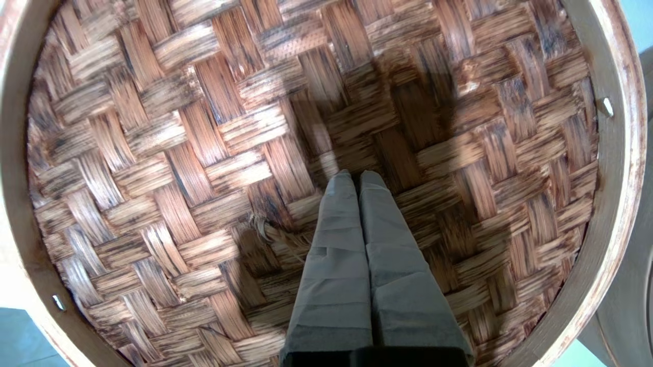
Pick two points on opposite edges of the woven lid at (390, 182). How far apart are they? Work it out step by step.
Physical size ≈ 25.0 cm
Opposite edges: (30, 182), (595, 182)
Apparent size = 595 − 30 = 565 px
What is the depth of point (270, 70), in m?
0.126
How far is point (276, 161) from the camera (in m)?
0.131
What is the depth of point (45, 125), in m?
0.140
